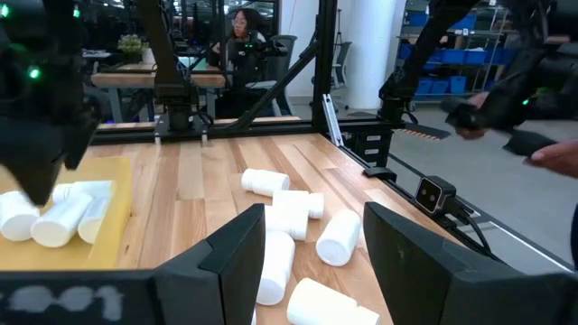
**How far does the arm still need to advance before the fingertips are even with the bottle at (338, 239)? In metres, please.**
about 0.181 metres

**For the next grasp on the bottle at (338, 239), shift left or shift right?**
right

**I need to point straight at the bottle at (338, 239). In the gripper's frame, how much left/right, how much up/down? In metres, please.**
right 0.041 metres / down 0.133 metres

